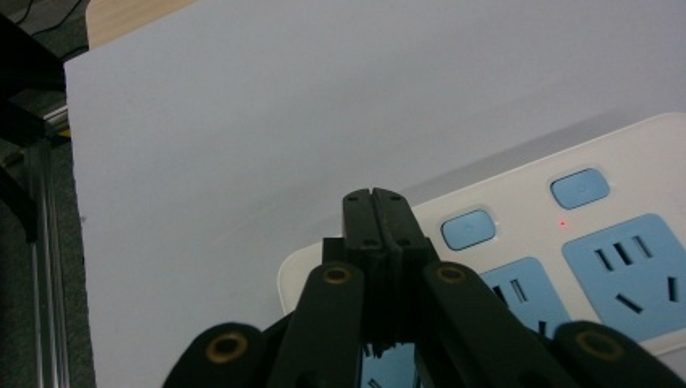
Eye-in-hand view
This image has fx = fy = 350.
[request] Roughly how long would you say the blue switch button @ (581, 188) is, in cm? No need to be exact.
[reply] 2 centimeters
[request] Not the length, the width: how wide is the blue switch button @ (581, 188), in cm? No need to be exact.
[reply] 1 centimeter
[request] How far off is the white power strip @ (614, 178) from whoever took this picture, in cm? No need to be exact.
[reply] 12 centimeters
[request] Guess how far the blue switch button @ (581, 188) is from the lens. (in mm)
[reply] 124 millimeters
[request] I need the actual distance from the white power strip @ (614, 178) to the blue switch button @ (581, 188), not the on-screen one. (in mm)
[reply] 12 millimeters
